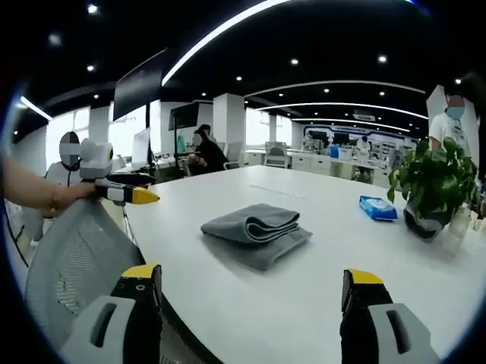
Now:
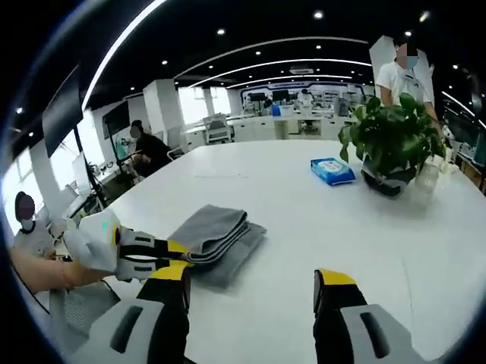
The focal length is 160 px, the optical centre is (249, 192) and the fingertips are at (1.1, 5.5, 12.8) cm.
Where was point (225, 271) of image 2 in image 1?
[270, 255]
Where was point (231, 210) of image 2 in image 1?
[284, 210]
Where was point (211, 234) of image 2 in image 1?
[265, 222]
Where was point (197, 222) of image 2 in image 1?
[250, 212]
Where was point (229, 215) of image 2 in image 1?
[283, 213]
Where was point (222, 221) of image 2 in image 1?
[275, 215]
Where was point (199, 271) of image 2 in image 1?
[242, 248]
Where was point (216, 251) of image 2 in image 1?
[266, 233]
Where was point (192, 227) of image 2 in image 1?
[245, 215]
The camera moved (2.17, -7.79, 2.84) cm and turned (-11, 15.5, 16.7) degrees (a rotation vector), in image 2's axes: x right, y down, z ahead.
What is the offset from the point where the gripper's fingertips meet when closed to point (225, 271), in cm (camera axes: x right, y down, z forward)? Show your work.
Match in image 1: (270, 255)
Lens distortion: too large to triangulate
Estimated depth ≈ 24.3 cm
Right of the camera ≈ -3.9 cm
Down from the camera ≈ 13.3 cm
Offset = (right, down, depth) - fingertips = (-3.9, 13.3, 24.3) - (1.1, 5.5, 12.8) = (-5.0, 7.8, 11.5) cm
Would the fingertips close on that exact spot? no
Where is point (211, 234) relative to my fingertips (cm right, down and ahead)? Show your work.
Match in image 1: (265, 222)
Lens distortion: small
Corrected for the turn = (265, 222) rotated by (11, -15.5, -16.7) degrees = (225, 192)
Disparity in y = 192 - 234 = -42 px
Pixels from centre = 192 - 192 = 0 px
Depth = (focal length · move down - pixels from centre · move ahead) / disparity = (160 · (-7.79) - 0 · 2.84) / (-42) = (-1246.4 - 0) / (-42) = -1246.4 / (-42) = 29.7 cm
Right of the camera ≈ -7.3 cm
Down from the camera ≈ 8.2 cm
Offset = (right, down, depth) - fingertips = (-7.3, 8.2, 29.7) - (1.1, 5.5, 12.8) = (-8.4, 2.7, 16.9) cm
Would the fingertips close on that exact spot? no
